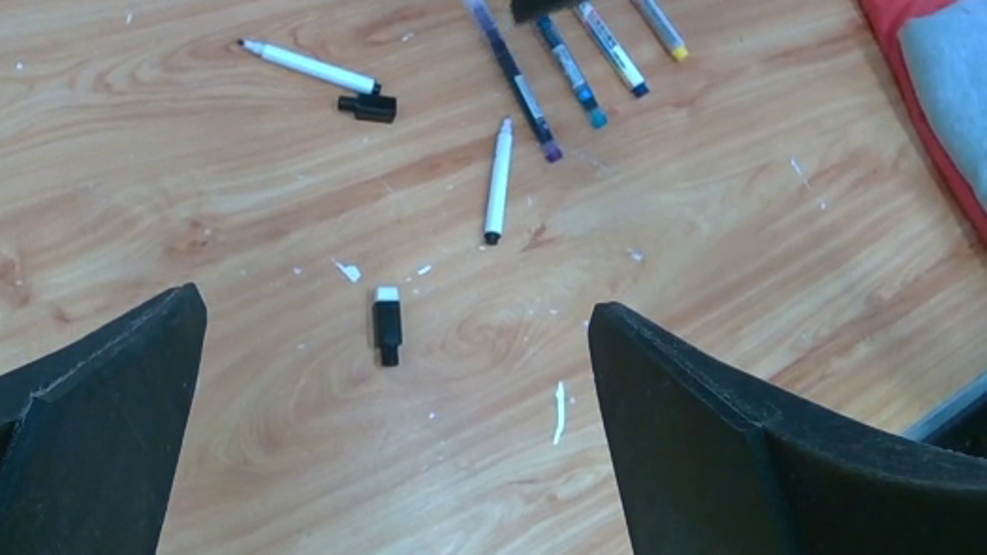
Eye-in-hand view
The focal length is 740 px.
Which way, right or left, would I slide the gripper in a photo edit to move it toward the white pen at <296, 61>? left
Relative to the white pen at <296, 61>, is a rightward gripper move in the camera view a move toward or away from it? away from
